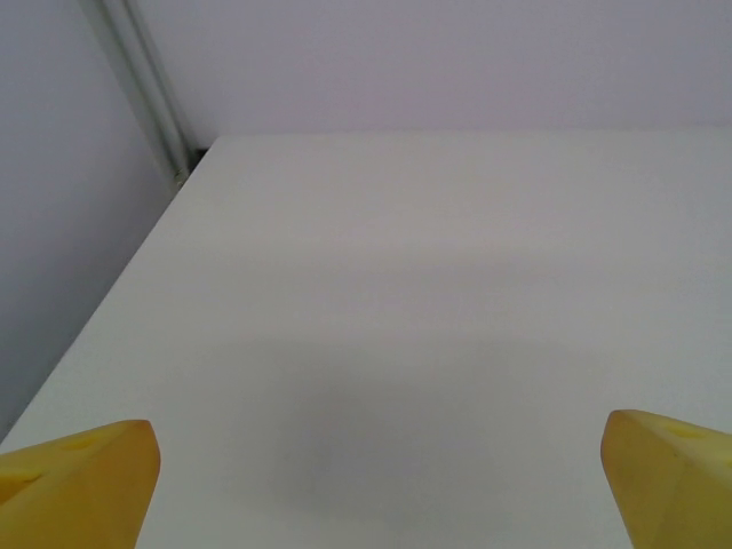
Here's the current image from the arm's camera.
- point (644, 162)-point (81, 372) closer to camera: Point (81, 372)
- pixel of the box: Not in this picture
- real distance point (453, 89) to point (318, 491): 38.0 centimeters
